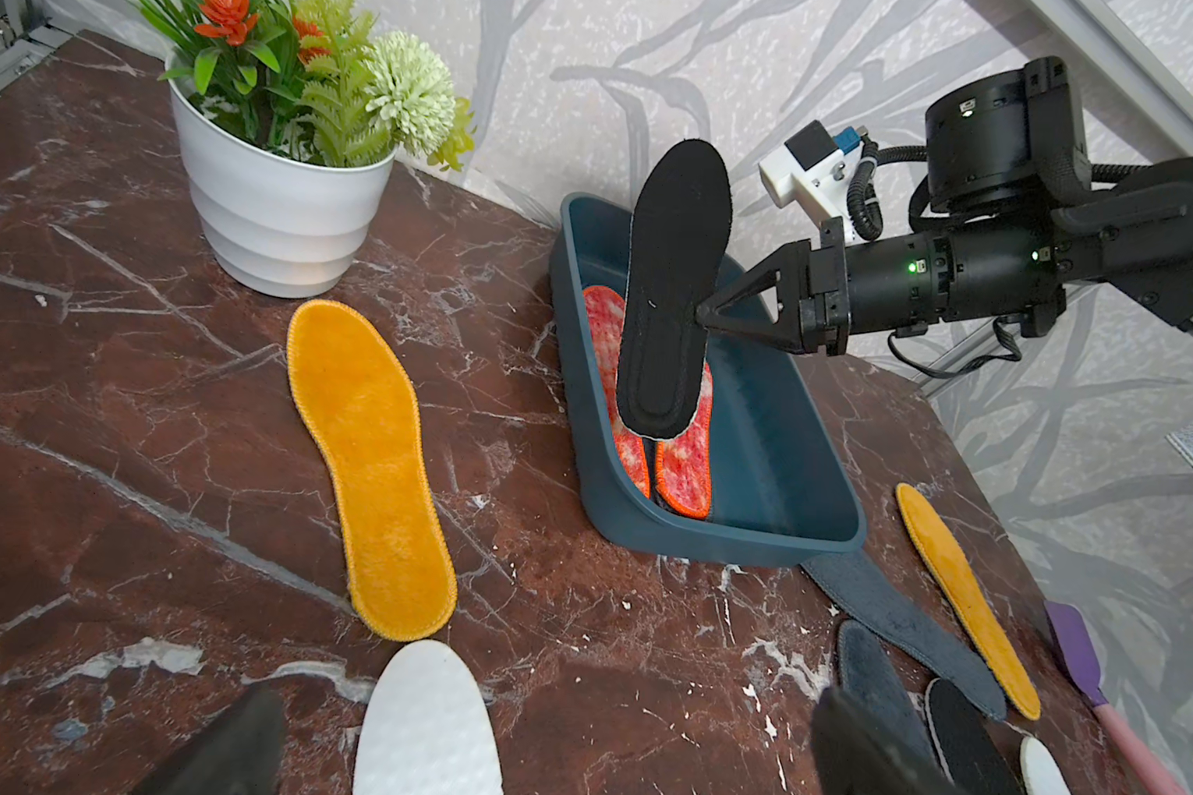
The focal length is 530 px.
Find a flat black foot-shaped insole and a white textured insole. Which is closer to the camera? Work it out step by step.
Flat black foot-shaped insole: at (668, 281), depth ≈ 38.0 cm
White textured insole: at (426, 774), depth ≈ 25.5 cm
Depths: 25.5 < 38.0
Closer to the camera: white textured insole
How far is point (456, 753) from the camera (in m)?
0.265
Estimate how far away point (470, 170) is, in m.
0.592
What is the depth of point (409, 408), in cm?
36.8
